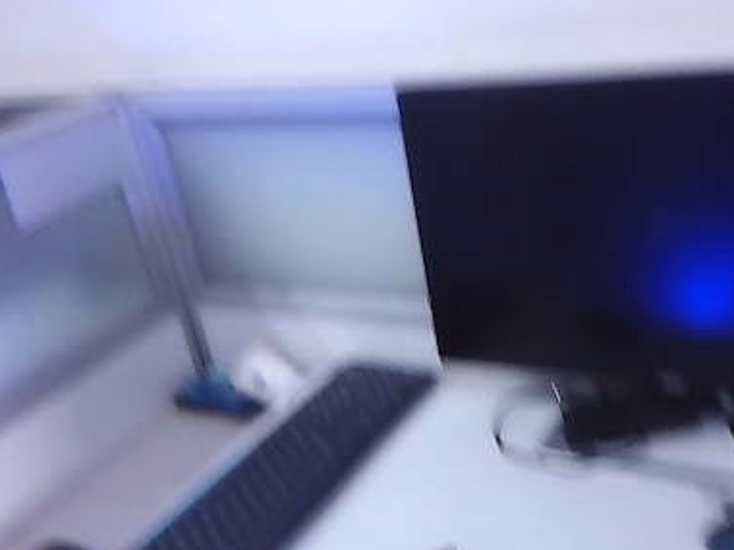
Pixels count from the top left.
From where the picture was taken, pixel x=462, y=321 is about 96.6 centimeters away.
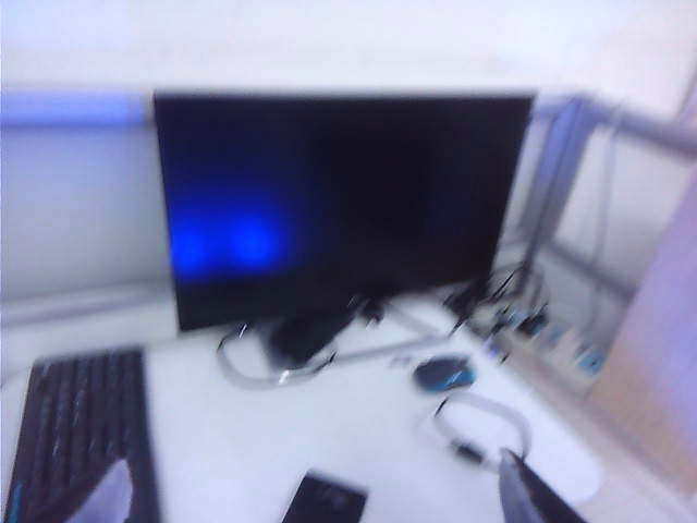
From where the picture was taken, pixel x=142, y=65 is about 65.0 centimeters away.
